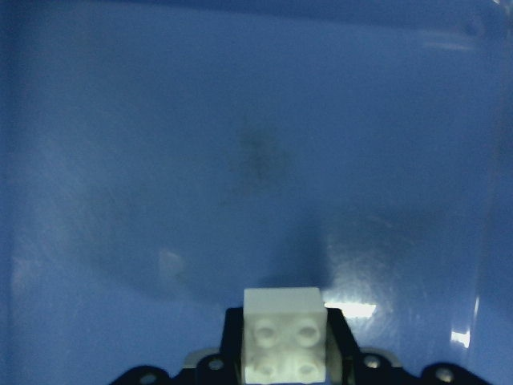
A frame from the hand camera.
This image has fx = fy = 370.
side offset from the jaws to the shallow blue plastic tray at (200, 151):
left 1.4 in
